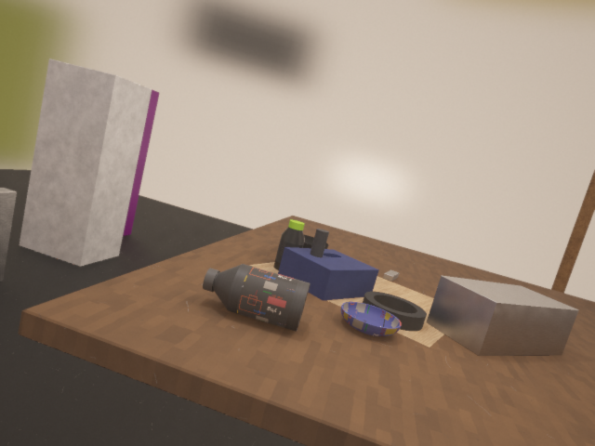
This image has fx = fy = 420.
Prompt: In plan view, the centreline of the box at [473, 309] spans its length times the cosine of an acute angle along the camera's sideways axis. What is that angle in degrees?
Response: 27 deg.

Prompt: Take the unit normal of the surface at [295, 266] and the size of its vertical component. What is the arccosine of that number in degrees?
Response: 90 deg.

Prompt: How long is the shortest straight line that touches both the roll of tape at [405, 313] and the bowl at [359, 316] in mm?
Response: 6 mm.

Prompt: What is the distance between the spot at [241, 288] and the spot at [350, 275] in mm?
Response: 270 mm.

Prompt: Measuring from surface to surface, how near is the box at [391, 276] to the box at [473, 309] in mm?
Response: 222 mm.

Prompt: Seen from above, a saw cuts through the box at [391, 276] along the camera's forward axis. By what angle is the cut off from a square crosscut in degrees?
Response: 63 deg.

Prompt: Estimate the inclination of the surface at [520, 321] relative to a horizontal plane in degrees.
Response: 90 deg.

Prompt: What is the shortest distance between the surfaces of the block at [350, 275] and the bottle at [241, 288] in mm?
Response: 122 mm.

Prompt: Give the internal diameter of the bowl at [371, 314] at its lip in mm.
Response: 88 mm.

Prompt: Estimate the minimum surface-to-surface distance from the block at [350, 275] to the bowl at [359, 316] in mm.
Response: 57 mm.

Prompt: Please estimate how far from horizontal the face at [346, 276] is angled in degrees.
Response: 90 deg.

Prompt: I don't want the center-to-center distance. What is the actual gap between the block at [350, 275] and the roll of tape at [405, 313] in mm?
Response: 26 mm.

